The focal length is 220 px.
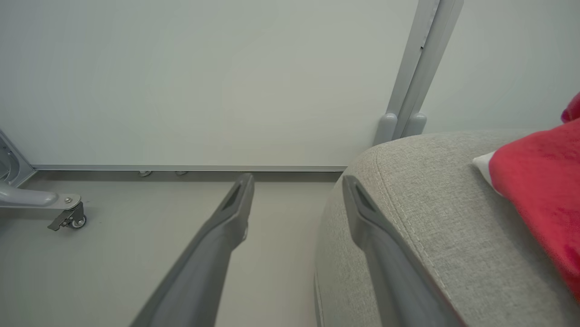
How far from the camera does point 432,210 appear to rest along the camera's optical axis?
0.543ft

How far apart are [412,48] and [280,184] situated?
44.8cm

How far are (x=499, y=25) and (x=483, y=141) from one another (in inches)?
13.89

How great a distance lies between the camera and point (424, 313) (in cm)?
5.2

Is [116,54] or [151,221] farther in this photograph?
[151,221]

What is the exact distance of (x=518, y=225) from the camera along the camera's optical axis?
0.14 meters

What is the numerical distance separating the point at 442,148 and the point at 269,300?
0.38 meters

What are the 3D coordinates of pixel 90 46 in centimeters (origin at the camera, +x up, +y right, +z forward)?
(21.9, -37.4, 39.7)

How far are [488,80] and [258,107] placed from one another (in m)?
0.49

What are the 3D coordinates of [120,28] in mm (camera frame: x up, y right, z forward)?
(240, -301, 381)

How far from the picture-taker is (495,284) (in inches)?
4.71

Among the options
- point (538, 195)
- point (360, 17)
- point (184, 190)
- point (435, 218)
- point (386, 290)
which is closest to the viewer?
point (386, 290)

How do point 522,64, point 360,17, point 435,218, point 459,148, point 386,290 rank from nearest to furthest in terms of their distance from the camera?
point 386,290
point 435,218
point 459,148
point 360,17
point 522,64

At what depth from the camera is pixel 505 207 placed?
14.8 cm

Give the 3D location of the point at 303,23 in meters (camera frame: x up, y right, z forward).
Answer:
(0.245, 0.024, 0.388)

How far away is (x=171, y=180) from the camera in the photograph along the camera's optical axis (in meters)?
0.65

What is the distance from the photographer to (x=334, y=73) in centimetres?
44.4

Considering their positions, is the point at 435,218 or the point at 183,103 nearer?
the point at 435,218

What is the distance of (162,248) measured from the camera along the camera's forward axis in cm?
48.9

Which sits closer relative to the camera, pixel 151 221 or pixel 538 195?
pixel 538 195

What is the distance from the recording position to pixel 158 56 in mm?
415

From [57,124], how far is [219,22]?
469 millimetres

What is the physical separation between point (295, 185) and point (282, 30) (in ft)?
1.29
